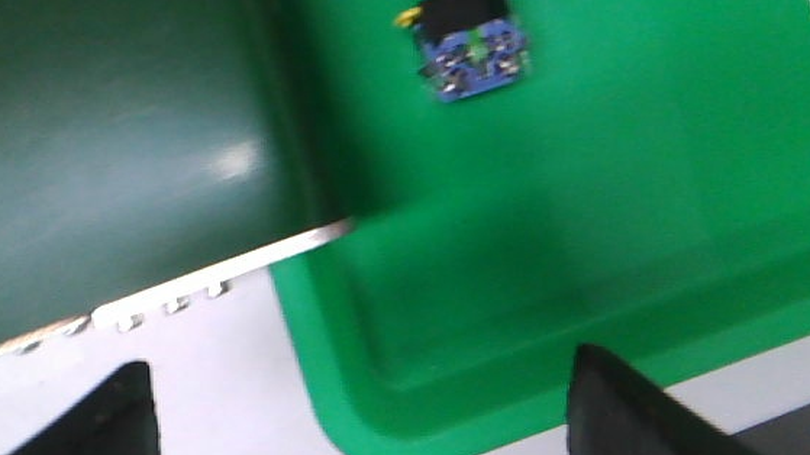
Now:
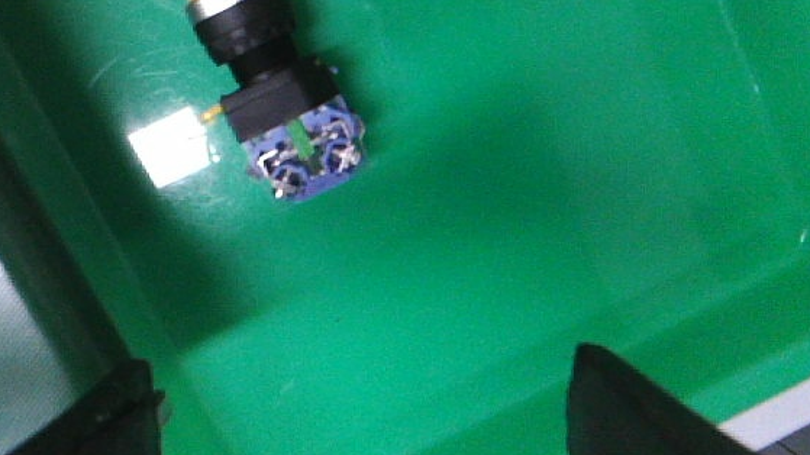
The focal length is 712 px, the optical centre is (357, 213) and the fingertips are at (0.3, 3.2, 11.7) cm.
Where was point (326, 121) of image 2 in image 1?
[499, 33]
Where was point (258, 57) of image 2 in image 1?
out of view
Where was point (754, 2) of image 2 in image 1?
out of view
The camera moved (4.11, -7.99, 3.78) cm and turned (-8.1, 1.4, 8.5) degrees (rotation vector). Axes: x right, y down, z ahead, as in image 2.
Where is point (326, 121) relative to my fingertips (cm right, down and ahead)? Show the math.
In image 1: (499, 33)
Lens distortion: small
Corrected for the turn = (499, 33) rotated by (8.1, -1.4, -8.5) degrees = (451, -96)
Parallax in y = -96 - 121 = -217 px
Pixels from centre = -96 - 213 = -309 px
Depth = (focal length · move down - pixels from centre · move ahead) / parallax = (712 · (-7.99) - (-309) · 3.78) / (-217) = (-5688.88 - (-1168.02)) / (-217) = -4520.86 / (-217) = 20.8 cm
Right of the camera = (x - centre x) · depth / focal length = (326 - 357) · 20.8 / 712 = -0.9 cm
Down from the camera = (y - centre y) · depth / focal length = (121 - 213) · 20.8 / 712 = -2.7 cm
Offset = (right, down, depth) - fingertips = (-0.9, -2.7, 20.8) - (0.3, 3.2, 11.7) = (-1.2, -5.9, 9.1) cm
Would the fingertips close on that exact spot? no
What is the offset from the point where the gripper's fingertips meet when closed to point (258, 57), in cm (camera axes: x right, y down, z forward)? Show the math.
In image 1: out of view, so can't triangulate
Depth ≈ 20.5 cm
Right of the camera = (x - centre x) · depth / focal length = (258 - 357) · 20.5 / 712 = -2.9 cm
Down from the camera = (y - centre y) · depth / focal length = (57 - 213) · 20.5 / 712 = -4.5 cm
Offset = (right, down, depth) - fingertips = (-2.9, -4.5, 20.5) - (0.3, 3.2, 11.7) = (-3.2, -7.7, 8.8) cm
Would the fingertips close on that exact spot? no
